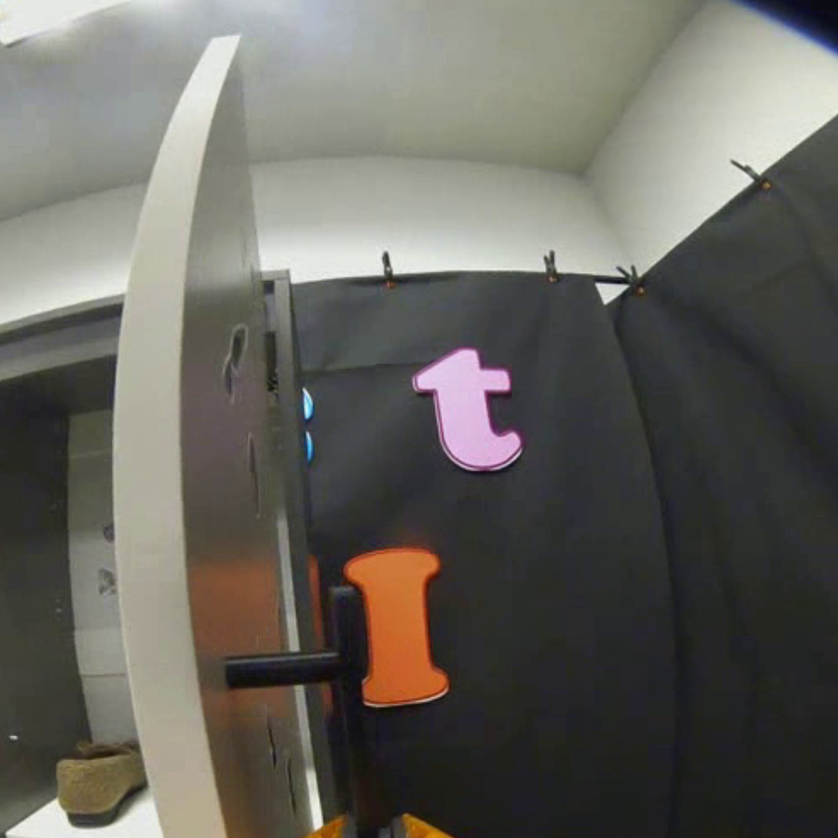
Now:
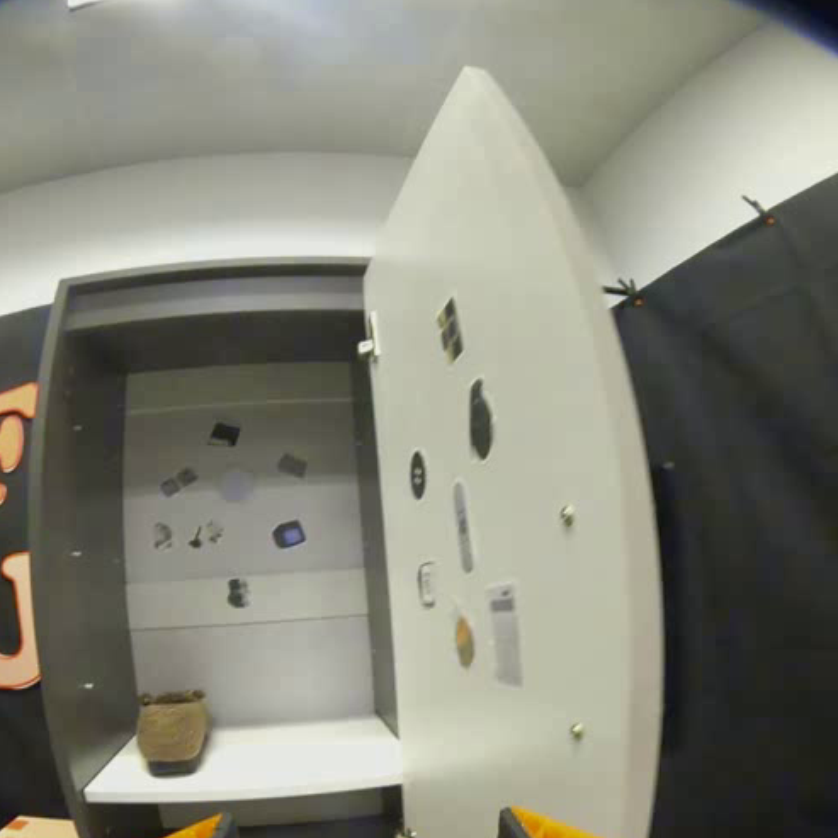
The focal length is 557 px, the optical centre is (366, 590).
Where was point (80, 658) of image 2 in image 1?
[4, 709]
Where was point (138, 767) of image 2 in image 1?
[61, 815]
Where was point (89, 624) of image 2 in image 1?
[11, 676]
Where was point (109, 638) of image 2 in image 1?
[42, 688]
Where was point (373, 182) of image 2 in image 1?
[357, 187]
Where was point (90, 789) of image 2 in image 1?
[12, 833]
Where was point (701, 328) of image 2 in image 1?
[709, 315]
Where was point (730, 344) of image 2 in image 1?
[739, 330]
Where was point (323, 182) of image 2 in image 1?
[306, 192]
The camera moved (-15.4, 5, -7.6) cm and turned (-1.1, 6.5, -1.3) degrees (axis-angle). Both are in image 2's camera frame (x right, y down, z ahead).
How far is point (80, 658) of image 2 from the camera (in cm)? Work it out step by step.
Match in image 1: (4, 709)
Lens distortion: too large to triangulate
Depth: about 54.2 cm
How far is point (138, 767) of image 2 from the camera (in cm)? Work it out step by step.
Match in image 1: (61, 815)
Lens distortion: too large to triangulate
Depth: about 56.0 cm
